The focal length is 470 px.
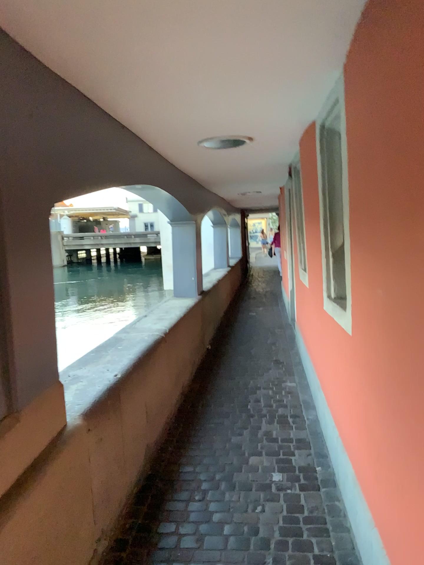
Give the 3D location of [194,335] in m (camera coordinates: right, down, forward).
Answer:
(-0.16, 0.57, 4.55)

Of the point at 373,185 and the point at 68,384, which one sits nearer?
the point at 373,185

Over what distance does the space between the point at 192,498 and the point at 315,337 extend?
4.99 feet

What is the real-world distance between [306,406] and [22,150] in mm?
2831

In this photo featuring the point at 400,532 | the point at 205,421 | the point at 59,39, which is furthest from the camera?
the point at 205,421

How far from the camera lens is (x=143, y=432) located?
280 cm

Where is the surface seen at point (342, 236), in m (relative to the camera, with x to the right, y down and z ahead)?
(0.73, -0.22, 2.62)

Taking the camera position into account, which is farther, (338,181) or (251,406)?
(251,406)

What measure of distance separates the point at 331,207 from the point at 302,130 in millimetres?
560

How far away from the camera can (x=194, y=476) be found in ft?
8.83

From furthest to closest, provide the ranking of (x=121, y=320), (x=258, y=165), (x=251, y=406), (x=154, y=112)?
(x=258, y=165) > (x=121, y=320) > (x=251, y=406) > (x=154, y=112)

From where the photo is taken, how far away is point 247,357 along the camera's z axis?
4.98 m

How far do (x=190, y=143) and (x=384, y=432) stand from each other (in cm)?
236

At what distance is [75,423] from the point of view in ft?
6.36

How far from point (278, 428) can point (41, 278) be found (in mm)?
2181

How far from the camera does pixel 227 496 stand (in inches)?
97.4

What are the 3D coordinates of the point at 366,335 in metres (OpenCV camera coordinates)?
(0.57, 0.22, 1.72)

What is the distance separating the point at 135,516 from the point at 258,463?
0.81 m

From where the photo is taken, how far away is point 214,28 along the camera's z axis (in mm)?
1547

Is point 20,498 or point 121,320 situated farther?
point 121,320

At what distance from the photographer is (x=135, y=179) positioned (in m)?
2.90

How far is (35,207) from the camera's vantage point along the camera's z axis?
5.40 feet

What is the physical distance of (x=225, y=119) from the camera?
263 centimetres
